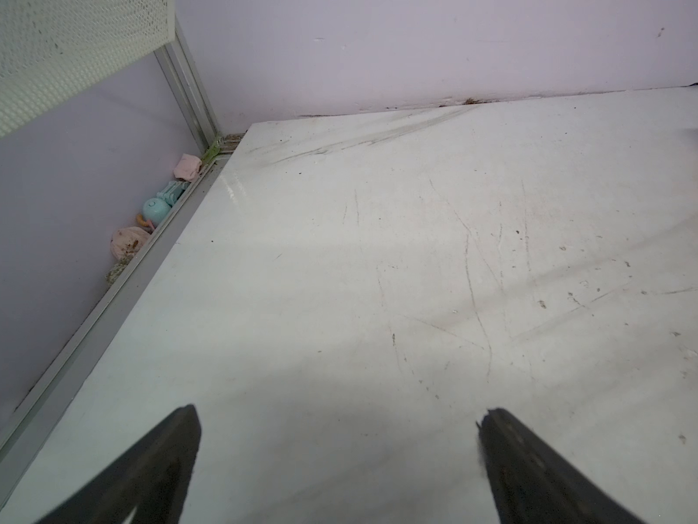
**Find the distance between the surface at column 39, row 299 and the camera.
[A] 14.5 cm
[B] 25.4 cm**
B

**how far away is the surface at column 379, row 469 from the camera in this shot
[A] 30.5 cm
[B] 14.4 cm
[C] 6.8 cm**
B

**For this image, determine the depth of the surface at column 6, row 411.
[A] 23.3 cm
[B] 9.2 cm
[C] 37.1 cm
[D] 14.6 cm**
A

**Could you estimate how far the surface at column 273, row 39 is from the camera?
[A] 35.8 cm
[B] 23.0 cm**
A

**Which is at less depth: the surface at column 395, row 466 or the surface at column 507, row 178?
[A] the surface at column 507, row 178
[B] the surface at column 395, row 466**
B

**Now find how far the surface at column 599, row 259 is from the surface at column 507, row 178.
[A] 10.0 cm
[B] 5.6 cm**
A

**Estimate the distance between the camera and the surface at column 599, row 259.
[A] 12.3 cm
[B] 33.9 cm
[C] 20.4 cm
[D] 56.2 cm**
C

